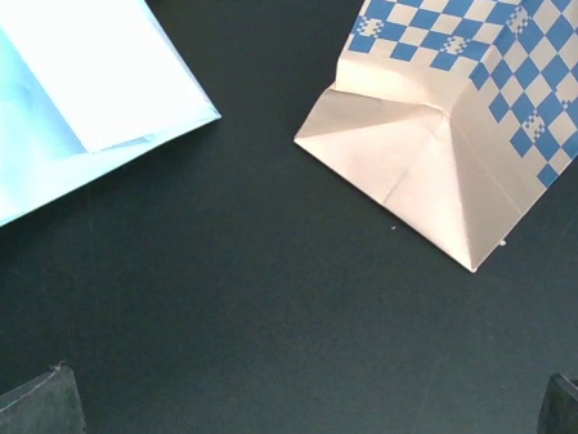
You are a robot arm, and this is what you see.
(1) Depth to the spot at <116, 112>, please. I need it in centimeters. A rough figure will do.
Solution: 29 cm.
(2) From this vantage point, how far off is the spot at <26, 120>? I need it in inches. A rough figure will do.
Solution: 11 in.
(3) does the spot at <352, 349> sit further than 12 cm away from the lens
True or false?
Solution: True.
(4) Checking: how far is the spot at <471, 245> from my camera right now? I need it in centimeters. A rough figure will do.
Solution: 32 cm.
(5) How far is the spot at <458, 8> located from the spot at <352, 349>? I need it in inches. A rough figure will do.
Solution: 8 in.
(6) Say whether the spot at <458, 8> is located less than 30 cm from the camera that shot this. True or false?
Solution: True.
